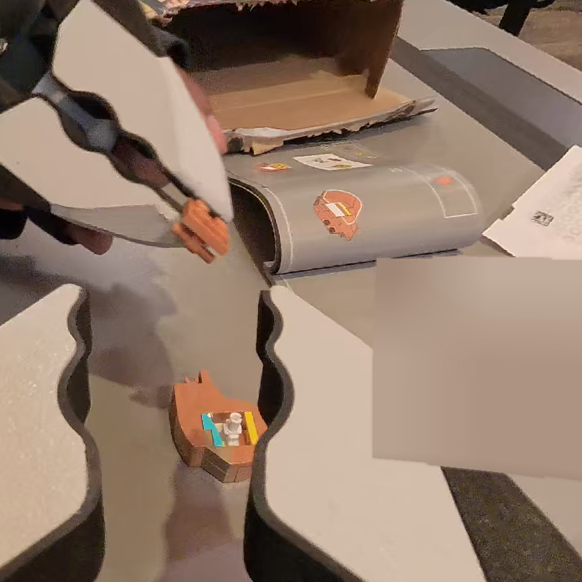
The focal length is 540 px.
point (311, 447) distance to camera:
3.3 in.
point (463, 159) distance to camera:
18.6 in.
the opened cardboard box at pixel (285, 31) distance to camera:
25.2 in.
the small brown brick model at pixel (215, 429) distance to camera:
8.5 in.
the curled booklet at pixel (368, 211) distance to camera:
12.6 in.
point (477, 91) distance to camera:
23.1 in.
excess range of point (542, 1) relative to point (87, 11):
108.5 in.
